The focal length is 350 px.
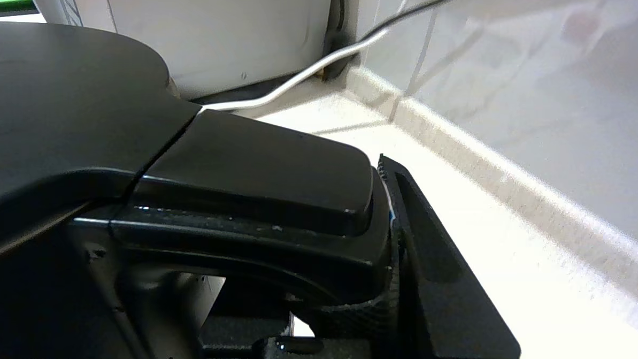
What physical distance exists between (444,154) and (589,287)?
23.1cm

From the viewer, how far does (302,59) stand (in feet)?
1.883

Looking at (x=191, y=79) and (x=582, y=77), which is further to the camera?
(x=191, y=79)

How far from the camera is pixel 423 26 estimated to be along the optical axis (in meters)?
0.480

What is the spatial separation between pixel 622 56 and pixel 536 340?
0.275 meters

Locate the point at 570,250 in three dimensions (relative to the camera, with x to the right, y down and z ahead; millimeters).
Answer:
(291, 82, 398)

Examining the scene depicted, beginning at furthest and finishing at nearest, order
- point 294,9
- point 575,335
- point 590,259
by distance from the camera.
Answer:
point 294,9
point 590,259
point 575,335

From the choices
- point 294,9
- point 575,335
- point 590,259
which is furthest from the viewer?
point 294,9

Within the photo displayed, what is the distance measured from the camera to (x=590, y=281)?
37.2cm

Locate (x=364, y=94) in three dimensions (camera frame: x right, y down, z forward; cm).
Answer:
(8.0, -14.7, 60.3)

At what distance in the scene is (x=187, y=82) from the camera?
17.17 inches

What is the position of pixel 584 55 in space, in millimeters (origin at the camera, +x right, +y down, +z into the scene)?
(264, -123, 346)

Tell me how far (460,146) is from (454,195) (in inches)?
2.91

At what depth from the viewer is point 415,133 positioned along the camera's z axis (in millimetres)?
537

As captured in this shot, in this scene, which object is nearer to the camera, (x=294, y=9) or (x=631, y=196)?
(x=631, y=196)

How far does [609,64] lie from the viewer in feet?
1.092

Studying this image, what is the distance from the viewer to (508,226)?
16.58 inches

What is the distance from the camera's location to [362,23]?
0.569m

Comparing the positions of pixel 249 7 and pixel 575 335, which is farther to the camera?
pixel 249 7

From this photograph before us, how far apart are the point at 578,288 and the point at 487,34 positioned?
0.302m

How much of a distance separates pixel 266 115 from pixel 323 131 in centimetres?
9.3

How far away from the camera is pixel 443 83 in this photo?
486 mm

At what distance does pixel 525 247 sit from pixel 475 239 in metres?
0.059
